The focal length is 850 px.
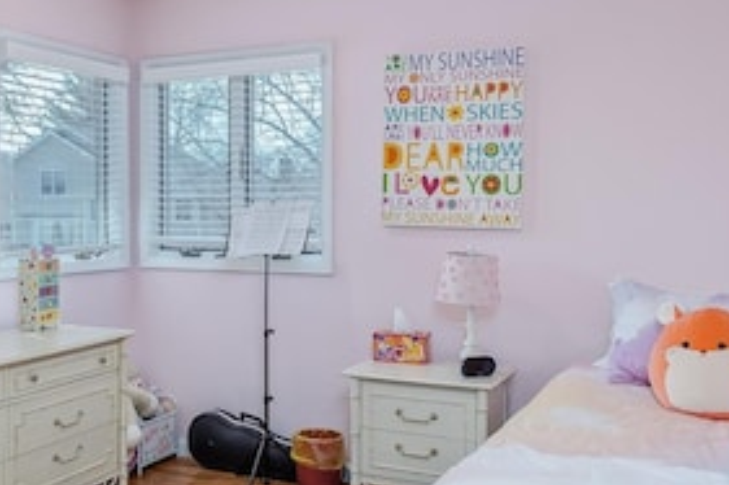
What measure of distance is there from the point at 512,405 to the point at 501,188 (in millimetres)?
947

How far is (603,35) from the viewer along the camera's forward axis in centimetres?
365

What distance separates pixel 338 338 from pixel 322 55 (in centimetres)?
138

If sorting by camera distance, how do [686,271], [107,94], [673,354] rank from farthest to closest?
[107,94]
[686,271]
[673,354]

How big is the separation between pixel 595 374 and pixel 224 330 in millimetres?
1917

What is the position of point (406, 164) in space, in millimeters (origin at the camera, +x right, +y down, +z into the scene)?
(178, -364, 3958)

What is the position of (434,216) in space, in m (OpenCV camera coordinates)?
(0.30, -0.12, 3.92)

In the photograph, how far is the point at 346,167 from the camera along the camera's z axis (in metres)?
4.10

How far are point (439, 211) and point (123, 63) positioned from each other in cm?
189

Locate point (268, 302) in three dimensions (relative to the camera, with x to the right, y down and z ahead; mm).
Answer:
(-496, 297, 4254)

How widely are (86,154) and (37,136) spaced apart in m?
0.37

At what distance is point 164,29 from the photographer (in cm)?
443

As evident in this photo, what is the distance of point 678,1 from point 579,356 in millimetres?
1492

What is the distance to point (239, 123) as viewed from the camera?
430 centimetres

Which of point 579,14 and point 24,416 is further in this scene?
point 579,14

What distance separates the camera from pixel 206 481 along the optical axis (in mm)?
4078

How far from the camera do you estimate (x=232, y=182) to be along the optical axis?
171 inches

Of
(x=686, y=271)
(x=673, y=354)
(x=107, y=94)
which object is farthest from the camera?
(x=107, y=94)

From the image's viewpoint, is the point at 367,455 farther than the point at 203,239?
No

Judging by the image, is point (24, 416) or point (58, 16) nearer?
point (24, 416)

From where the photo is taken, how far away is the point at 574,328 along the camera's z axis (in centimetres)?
371

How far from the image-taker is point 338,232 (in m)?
4.12

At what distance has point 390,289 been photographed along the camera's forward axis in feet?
13.3
